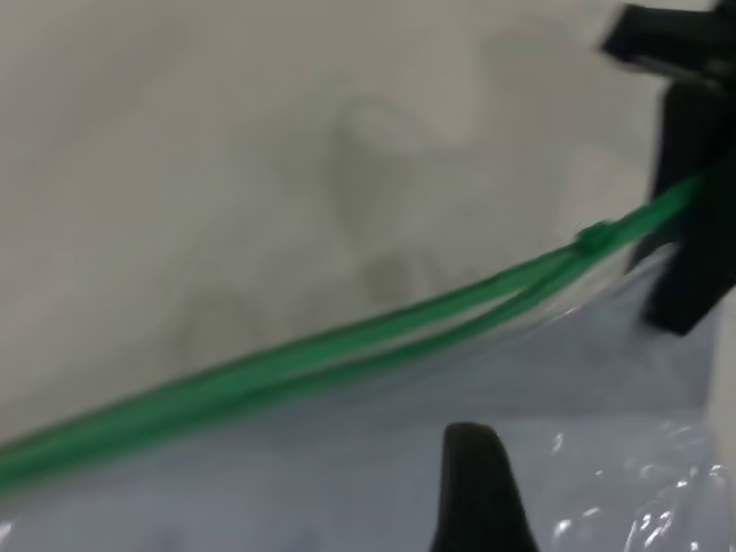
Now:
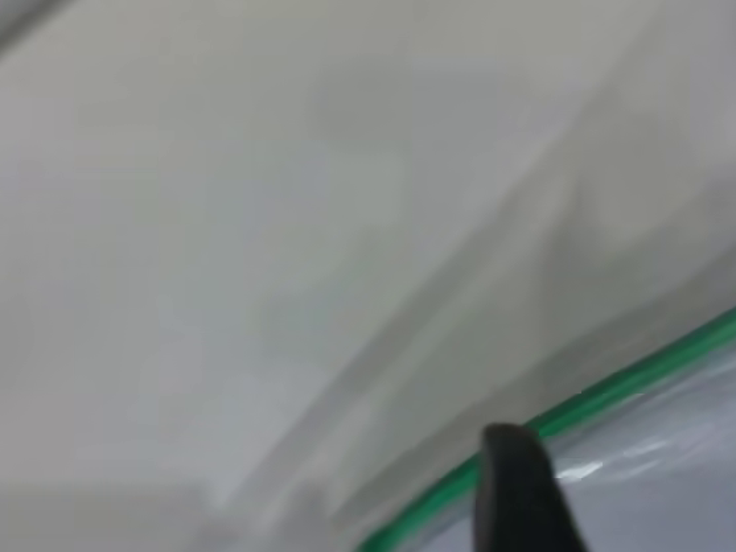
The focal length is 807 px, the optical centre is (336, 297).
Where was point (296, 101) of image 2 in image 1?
out of view
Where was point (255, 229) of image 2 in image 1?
out of view
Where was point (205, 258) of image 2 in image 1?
out of view
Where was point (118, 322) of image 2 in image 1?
out of view
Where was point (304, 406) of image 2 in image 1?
out of view
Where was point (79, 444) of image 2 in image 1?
out of view
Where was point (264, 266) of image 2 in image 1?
out of view
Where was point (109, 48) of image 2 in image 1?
out of view
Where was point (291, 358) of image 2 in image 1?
out of view
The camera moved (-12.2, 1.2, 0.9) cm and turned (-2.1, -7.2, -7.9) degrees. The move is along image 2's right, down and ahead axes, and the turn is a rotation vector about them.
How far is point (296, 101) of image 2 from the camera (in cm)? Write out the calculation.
Match in image 1: out of view, so can't triangulate
Estimated depth ≈ 28.1 cm
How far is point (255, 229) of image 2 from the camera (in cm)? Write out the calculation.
Match in image 1: out of view, so can't triangulate
Estimated depth ≈ 28.0 cm
